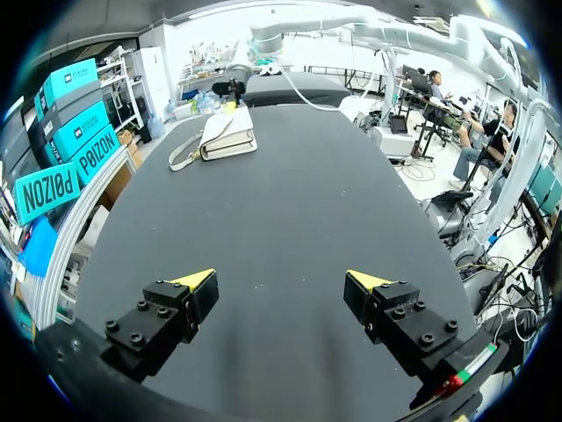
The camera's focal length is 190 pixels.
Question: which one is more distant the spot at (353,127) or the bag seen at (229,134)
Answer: spot at (353,127)

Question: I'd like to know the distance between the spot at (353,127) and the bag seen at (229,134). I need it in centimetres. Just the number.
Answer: 37.5

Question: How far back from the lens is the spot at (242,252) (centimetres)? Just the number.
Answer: 24.5

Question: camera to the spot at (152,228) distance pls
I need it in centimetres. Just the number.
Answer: 28.0

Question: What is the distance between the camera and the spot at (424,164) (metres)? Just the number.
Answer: 1.718

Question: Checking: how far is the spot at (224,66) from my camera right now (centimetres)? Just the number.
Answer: 360.6

